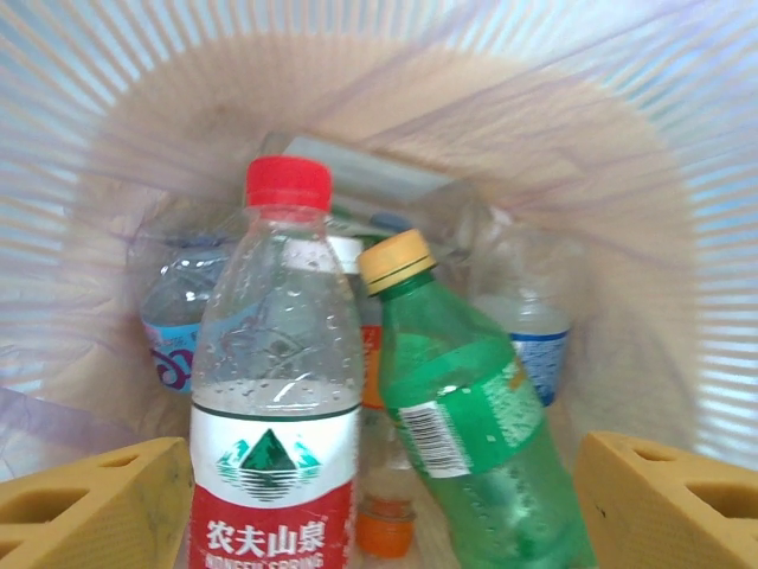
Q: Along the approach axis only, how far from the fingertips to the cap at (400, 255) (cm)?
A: 10.2 cm
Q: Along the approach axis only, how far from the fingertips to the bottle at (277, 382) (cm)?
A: 4.9 cm
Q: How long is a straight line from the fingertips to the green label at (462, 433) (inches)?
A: 3.3 in
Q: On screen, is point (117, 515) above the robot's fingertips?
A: No
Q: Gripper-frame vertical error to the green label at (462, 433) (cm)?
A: 5.0 cm down
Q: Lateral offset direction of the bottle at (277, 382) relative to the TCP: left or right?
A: Left
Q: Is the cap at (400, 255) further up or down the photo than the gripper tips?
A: Up
